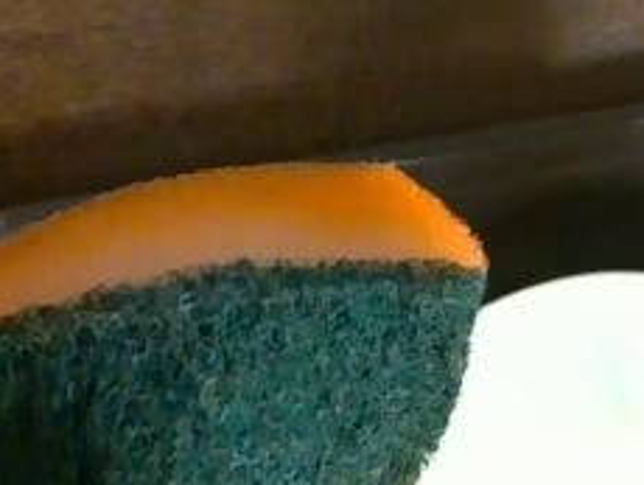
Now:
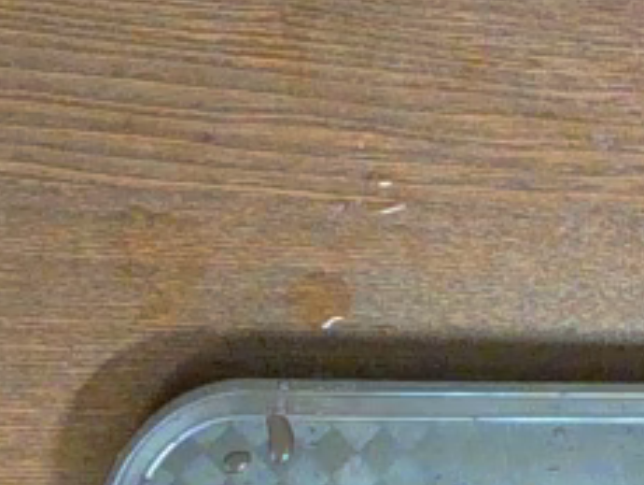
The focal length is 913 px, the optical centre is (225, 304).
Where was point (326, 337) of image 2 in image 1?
[65, 137]
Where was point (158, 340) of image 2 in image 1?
out of view
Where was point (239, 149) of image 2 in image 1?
out of view
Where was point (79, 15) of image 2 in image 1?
out of view
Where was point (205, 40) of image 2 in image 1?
out of view
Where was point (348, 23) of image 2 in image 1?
out of view
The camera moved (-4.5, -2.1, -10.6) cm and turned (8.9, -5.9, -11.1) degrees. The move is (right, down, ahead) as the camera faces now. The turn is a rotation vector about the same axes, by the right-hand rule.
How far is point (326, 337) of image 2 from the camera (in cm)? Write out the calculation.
Same point in image 1: (65, 137)
Lens distortion: small
With the camera's turn undone = (65, 137) rotated by (-8.9, 5.9, 11.1) degrees = (183, 263)
Parallax in x = 183 - 326 = -143 px
Pixels from centre = 183 - 225 = -42 px
Depth = (focal length * move right - pixels from centre * move ahead) / parallax = (913 * (-4.5) - (-42) * (-10.6)) / (-143) = (-4108.5 - 445.2) / (-143) = -4553.7 / (-143) = 31.8 cm
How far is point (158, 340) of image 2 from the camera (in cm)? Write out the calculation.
Same point in image 1: out of view, so can't triangulate
Estimated depth ~ 30.7 cm
